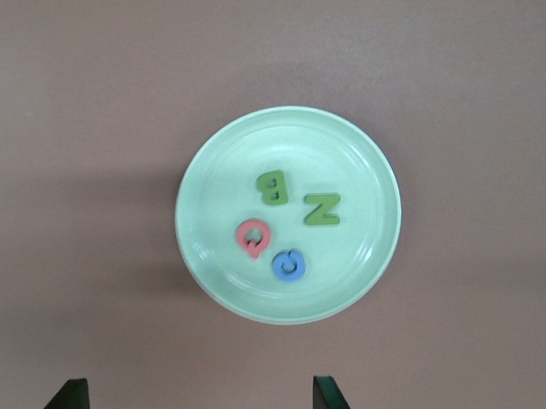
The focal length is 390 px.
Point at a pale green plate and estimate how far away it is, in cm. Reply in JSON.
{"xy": [344, 151], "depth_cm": 33.6}
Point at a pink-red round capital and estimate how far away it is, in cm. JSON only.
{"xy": [252, 238], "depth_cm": 36.8}
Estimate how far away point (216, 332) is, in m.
0.406
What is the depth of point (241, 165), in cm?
35.1
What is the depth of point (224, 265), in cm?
37.8
